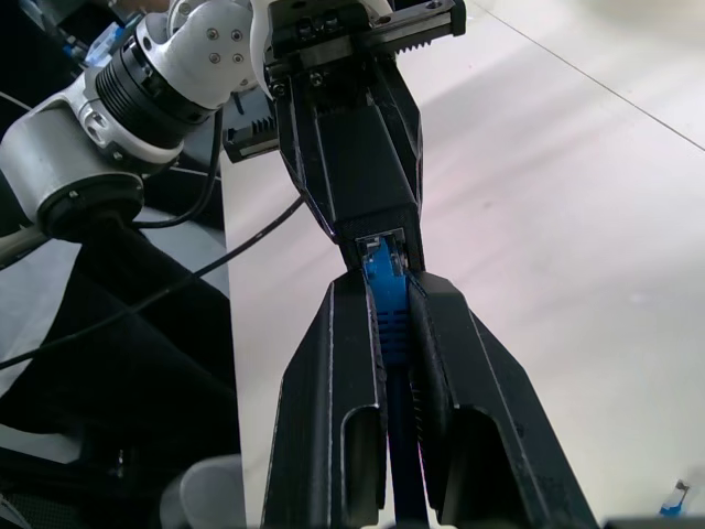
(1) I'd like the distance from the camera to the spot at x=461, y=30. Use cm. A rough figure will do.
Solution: 14 cm
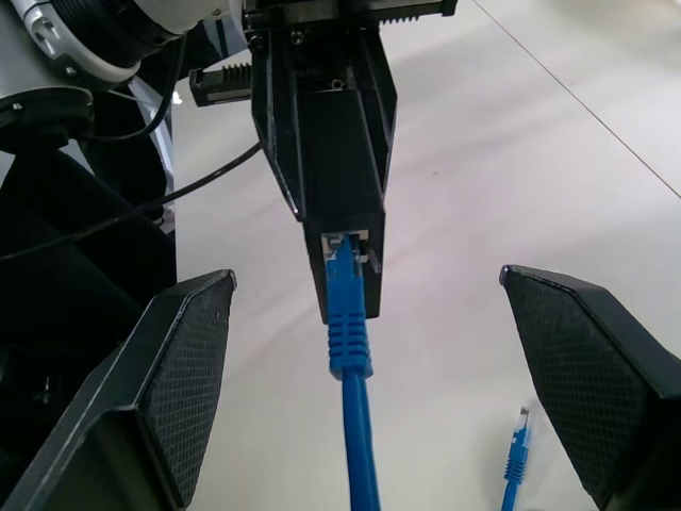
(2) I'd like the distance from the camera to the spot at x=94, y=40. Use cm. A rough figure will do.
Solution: 21 cm
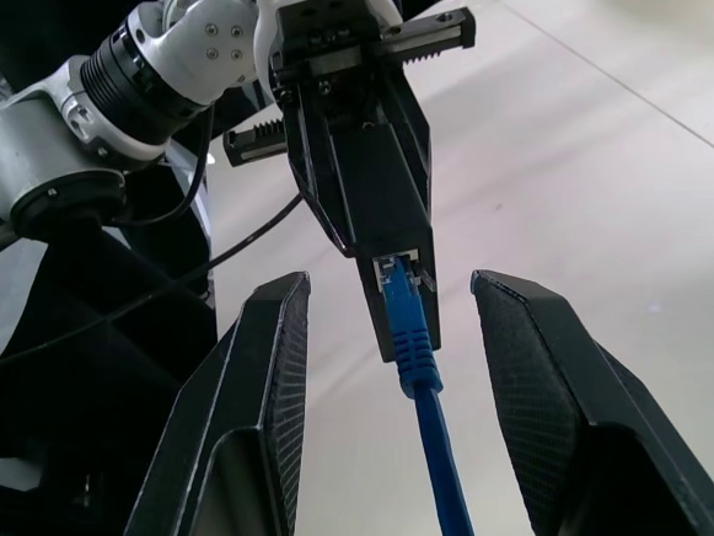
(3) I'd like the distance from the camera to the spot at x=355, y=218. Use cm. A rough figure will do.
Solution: 12 cm
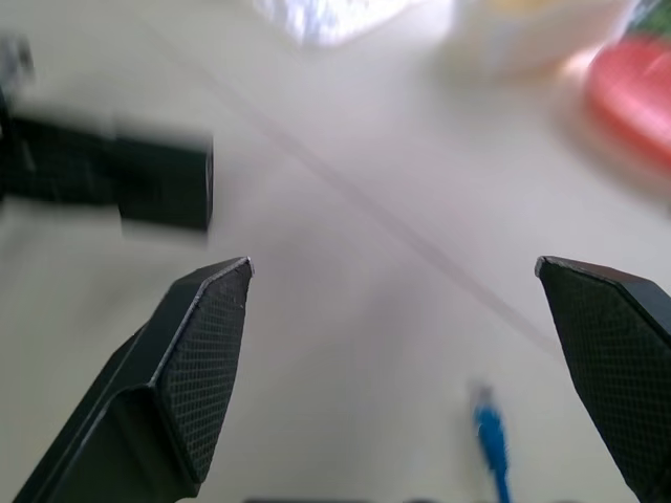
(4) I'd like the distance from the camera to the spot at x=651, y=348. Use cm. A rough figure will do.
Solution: 6 cm
